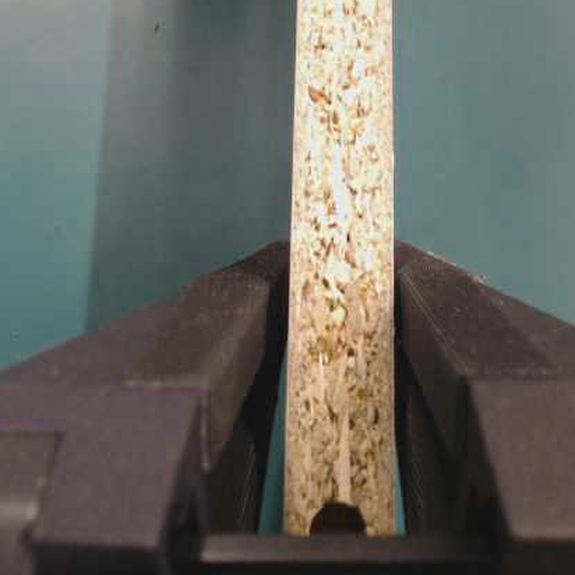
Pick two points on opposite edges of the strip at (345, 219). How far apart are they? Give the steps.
Real span ≈ 1.5 cm
Opposite edges: (292, 219), (392, 219)
Apparent span = 392 − 292 = 100 px
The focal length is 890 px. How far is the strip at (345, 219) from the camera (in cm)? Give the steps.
Distance from the camera = focal length × real span ÷ apparent span = 890 × 1.5 ÷ 100 = 13.3 cm
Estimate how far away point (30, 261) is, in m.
0.178
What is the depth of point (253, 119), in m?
0.186
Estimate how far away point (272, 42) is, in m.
0.190
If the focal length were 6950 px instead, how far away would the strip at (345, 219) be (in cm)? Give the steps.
Distance from the camera = focal length × real span ÷ apparent span = 6950 × 1.5 ÷ 100 = 104.2 cm
